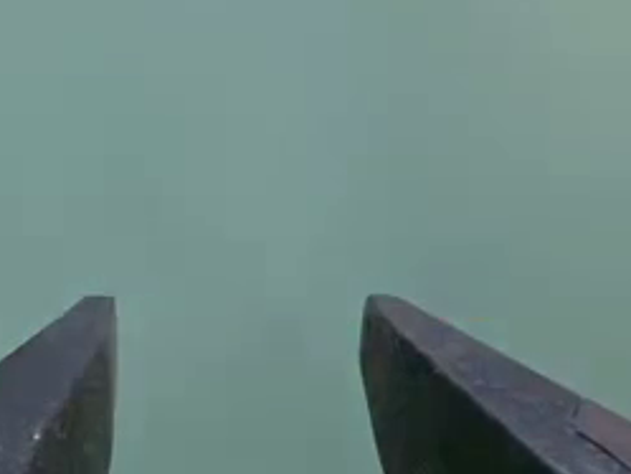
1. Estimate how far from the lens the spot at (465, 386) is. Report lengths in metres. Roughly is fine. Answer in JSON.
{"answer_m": 0.08}
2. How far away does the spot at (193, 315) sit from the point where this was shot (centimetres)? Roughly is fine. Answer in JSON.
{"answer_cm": 19}
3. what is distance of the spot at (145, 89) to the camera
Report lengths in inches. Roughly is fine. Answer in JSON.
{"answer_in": 8}
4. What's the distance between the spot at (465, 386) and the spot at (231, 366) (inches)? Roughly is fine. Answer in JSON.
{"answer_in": 5}
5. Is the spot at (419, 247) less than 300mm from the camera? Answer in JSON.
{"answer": true}
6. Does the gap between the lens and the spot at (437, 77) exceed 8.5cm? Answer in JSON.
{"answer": true}
